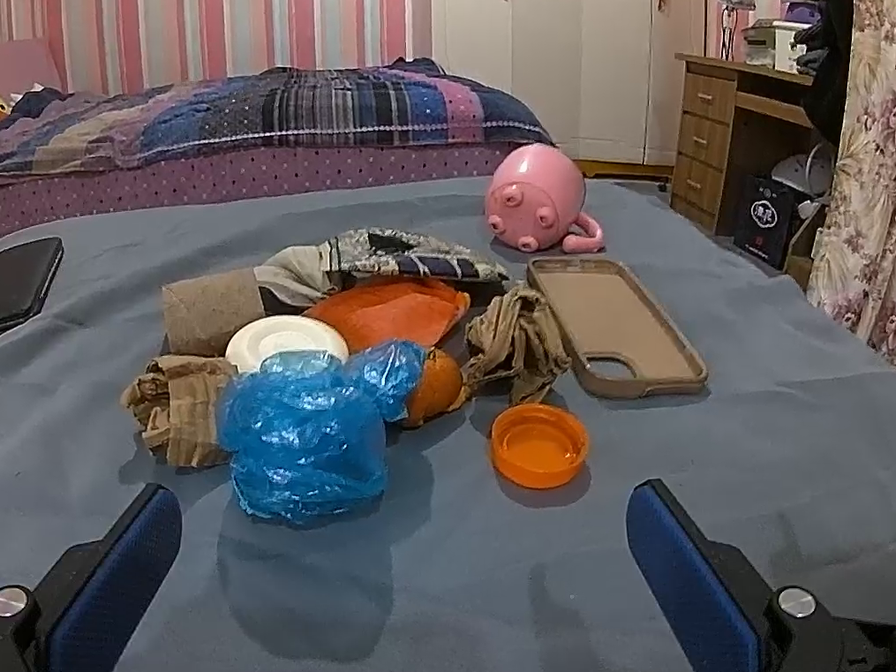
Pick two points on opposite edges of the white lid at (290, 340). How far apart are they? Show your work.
Actual size ~ 5.6 cm
Endpoints: (226, 349), (339, 334)
Size in pixels = sqrt((339 - 226)**2 + (349 - 334)**2) = 114 px
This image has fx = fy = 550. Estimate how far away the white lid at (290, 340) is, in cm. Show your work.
Depth = focal length * actual size / size in pixels = 550 * 5.6 / 114 = 27.0 cm
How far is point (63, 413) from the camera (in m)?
0.243
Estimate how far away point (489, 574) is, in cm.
17.1
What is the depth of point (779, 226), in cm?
167.2
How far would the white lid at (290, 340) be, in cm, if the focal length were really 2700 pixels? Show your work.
Depth = focal length * actual size / size in pixels = 2700 * 5.6 / 114 = 132.6 cm
